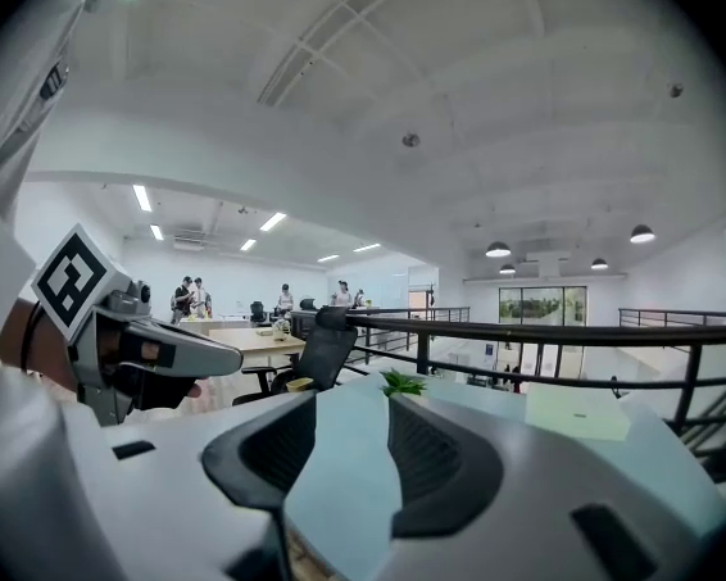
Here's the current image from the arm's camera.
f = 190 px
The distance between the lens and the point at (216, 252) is 19.2 feet.
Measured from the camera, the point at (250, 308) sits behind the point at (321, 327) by 17.2 feet.
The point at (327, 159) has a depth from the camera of 7.7 feet.
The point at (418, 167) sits 10.8 feet from the camera.
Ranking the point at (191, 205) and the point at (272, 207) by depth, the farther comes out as the point at (191, 205).
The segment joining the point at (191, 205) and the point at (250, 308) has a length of 13.7 feet.
